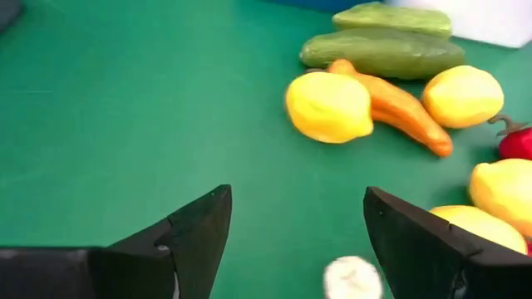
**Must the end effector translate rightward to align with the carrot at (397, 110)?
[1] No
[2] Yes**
2

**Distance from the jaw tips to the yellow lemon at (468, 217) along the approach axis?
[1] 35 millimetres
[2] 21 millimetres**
1

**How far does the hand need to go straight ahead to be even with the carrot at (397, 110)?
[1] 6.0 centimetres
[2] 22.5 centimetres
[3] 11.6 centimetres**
3

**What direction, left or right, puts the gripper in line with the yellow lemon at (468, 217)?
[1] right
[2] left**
1

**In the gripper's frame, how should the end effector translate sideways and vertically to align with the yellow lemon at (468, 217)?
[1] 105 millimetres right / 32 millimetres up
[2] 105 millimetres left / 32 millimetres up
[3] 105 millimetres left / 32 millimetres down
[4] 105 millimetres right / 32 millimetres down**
4

